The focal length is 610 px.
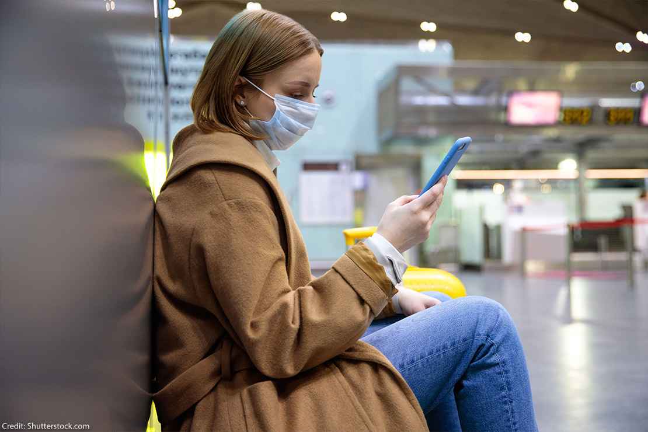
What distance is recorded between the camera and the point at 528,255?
12.3 meters

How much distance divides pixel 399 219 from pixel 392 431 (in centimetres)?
34

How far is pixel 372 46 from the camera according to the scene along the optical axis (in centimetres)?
960

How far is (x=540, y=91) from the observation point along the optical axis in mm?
10094

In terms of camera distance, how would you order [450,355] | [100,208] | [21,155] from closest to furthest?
[21,155], [100,208], [450,355]

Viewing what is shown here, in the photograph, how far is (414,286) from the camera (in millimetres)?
1829

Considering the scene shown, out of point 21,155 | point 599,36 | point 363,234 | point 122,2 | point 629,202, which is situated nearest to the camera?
point 21,155

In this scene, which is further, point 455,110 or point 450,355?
point 455,110

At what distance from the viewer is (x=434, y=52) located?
10023 millimetres

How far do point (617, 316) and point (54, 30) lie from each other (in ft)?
18.3

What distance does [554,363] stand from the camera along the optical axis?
338 centimetres

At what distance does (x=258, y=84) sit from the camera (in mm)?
1177

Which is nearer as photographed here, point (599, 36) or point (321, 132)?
point (599, 36)

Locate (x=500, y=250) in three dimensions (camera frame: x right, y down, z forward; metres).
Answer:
(3.62, 0.71, 12.59)

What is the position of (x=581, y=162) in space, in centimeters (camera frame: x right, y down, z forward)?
(549, -115, 1306)

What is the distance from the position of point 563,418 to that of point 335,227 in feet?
22.4

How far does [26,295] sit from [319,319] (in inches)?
24.1

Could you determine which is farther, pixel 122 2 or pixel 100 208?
pixel 122 2

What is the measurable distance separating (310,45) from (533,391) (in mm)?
2230

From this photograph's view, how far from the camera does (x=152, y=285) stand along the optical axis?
104 cm

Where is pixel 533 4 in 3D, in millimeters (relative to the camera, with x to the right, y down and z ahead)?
(1602, -1615, 4684)

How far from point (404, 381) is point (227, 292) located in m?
0.33

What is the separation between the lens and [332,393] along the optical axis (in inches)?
38.3
